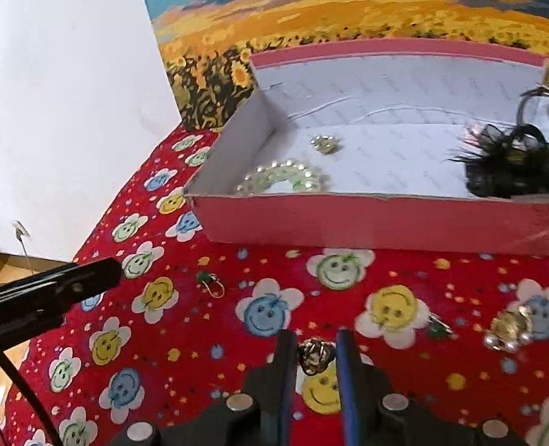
1. Give the depth of the pearl-and-gold brooch located at (x=510, y=328) relative to the camera.
I'd estimate 13 centimetres.
2. The small dark-and-gold trinket located at (x=314, y=355) and the pink box located at (x=399, y=223): which one is nearer to the camera?
Pretty sure it's the small dark-and-gold trinket.
3. If I'm looking through this camera, how far away is the point at (x=252, y=342)?
I'd estimate 18 centimetres.
4. Could you tell me how far apart the small dark-and-gold trinket located at (x=314, y=355) and the point at (x=92, y=212) really are?
Best guess: 82 centimetres.
